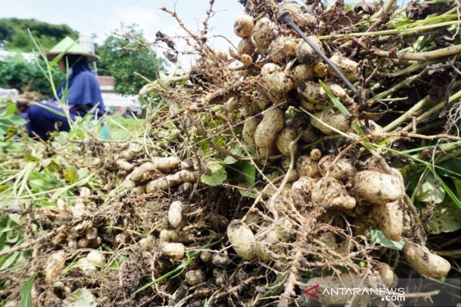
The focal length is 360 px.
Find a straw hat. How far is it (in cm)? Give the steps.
Location: (70, 49)
Opposite edges: (50, 49), (98, 56)
Size in pixels = √((98 − 50)² + (56 − 49)²) = 49 px
Real size ≈ 42.7 cm
Distance from the camera = focal length × real size / size in pixels = 360 × 42.7 / 49 = 313.7 cm
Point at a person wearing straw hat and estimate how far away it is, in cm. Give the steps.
Location: (74, 96)
Opposite edges: (41, 137), (87, 52)
Size in pixels = √((87 − 41)² + (137 − 52)²) = 97 px
Real size ≈ 82.1 cm
Distance from the camera = focal length × real size / size in pixels = 360 × 82.1 / 97 = 304.7 cm
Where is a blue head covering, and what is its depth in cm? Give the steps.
Location: (82, 87)
Opposite edges: (75, 60), (88, 110)
Size in pixels = √((88 − 75)² + (110 − 60)²) = 52 px
Real size ≈ 45.1 cm
Distance from the camera = focal length × real size / size in pixels = 360 × 45.1 / 52 = 312.2 cm
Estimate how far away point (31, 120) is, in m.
2.755
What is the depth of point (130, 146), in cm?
166.3
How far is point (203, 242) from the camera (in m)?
1.346
